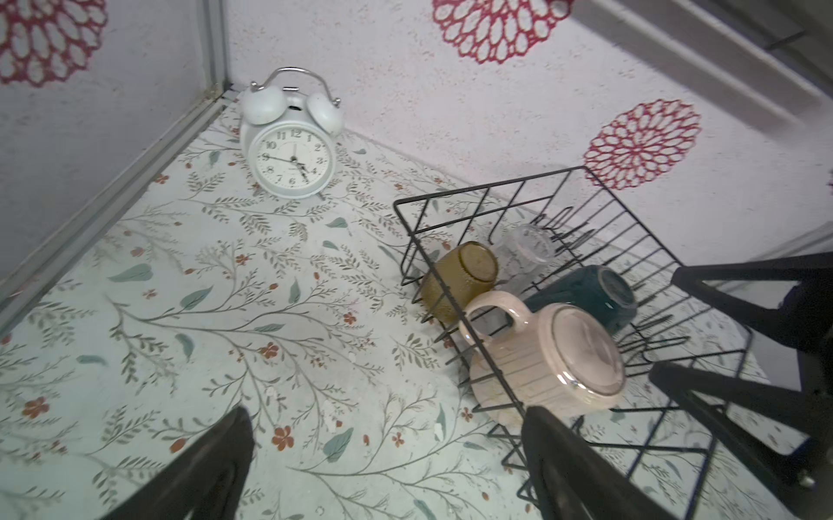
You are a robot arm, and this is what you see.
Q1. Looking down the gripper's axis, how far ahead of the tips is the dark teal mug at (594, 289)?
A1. 19.4 centimeters.

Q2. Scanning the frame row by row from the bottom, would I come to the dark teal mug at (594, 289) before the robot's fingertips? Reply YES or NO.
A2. NO.

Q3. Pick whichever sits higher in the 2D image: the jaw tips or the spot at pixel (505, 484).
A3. The jaw tips.

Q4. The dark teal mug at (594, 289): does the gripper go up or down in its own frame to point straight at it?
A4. Down.

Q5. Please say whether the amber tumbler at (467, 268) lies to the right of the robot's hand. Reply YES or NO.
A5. YES.

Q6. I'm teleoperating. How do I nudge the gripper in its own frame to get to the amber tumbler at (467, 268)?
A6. 7.2 centimeters right / 5.6 centimeters down / 20.0 centimeters forward.

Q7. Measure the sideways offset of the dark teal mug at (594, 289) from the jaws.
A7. 20.7 centimeters right.

